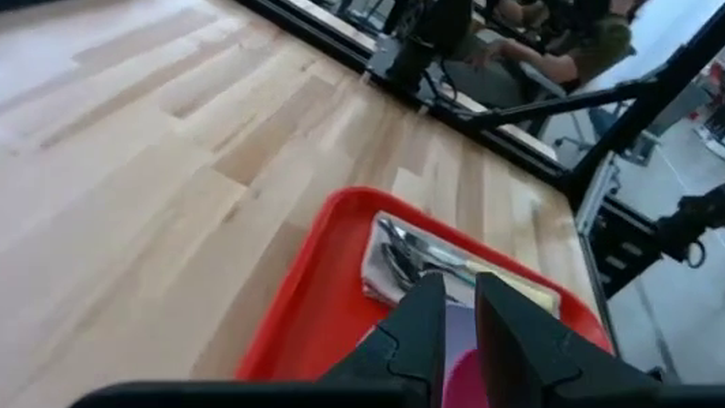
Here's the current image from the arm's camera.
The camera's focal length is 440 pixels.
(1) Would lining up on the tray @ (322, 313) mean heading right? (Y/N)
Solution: N
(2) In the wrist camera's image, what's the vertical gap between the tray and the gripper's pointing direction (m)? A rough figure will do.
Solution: Down 0.14 meters
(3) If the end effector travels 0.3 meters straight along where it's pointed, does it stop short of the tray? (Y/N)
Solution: N
